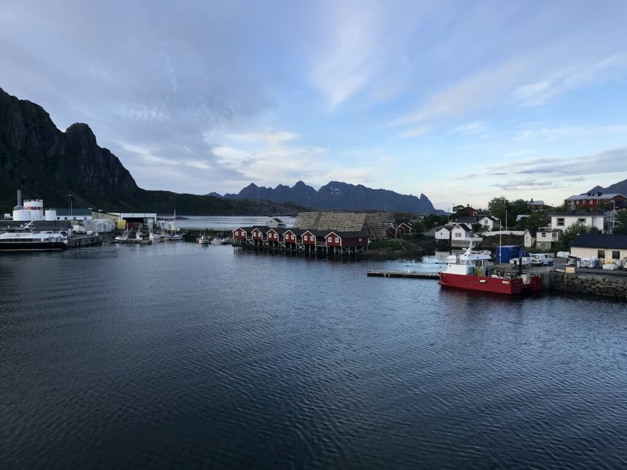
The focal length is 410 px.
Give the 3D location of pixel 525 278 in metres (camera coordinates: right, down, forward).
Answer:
(19.95, 4.12, 38.25)

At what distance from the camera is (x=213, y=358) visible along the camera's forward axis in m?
21.6

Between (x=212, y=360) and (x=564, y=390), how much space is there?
16794 millimetres

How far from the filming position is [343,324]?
28453mm

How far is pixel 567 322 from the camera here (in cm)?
2867

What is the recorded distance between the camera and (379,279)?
152 ft

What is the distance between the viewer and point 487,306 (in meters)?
33.8

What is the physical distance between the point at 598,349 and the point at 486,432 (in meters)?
12.6

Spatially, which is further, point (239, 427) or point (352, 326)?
point (352, 326)

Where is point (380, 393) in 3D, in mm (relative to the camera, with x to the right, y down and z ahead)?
(2918, 6916, 17703)

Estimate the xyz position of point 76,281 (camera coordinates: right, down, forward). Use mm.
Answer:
(-25800, 5040, 44344)

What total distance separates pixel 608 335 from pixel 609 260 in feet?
69.5

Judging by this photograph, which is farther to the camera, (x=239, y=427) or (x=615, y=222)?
(x=615, y=222)

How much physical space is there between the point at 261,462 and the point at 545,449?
9.68 metres

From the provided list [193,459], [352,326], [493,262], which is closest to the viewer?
[193,459]

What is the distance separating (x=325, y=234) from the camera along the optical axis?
73.9m

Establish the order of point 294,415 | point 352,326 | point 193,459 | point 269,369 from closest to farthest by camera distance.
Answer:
point 193,459 < point 294,415 < point 269,369 < point 352,326

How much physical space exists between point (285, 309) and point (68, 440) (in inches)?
762

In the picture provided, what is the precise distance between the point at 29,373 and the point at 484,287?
35.8m

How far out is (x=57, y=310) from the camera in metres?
31.3

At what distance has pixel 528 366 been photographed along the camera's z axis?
67.9 feet

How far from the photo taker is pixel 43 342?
2391 cm

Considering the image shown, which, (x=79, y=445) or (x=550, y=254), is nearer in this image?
(x=79, y=445)
